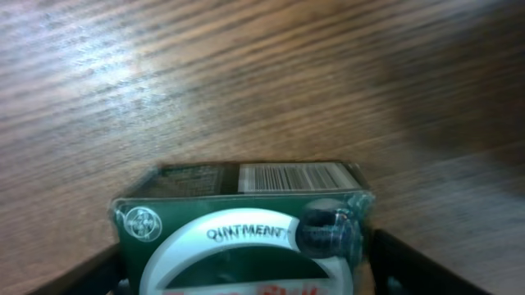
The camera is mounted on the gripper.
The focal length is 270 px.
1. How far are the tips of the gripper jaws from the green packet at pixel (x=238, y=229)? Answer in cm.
3.3 centimetres in a straight line.
